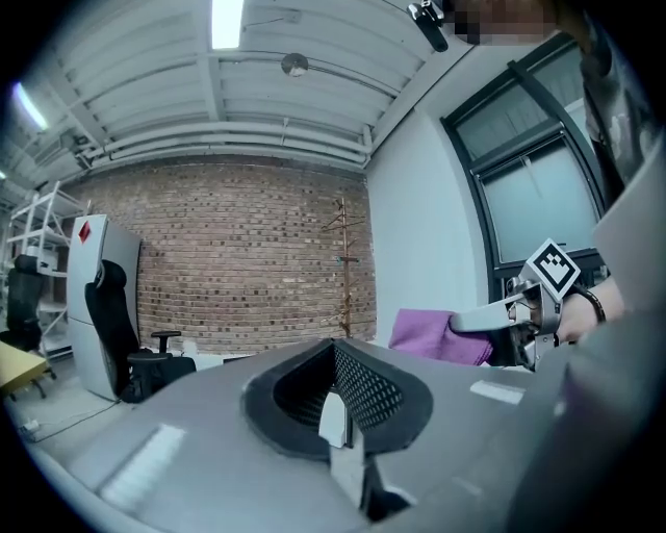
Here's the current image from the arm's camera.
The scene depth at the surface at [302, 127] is 1.48 m.
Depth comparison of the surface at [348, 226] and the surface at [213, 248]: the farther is the surface at [348, 226].
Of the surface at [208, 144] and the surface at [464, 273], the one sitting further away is the surface at [208, 144].
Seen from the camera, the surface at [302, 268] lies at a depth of 1.56 m.
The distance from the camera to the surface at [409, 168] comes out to 1.37 m.
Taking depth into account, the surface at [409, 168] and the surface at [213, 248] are 2.09 m apart.
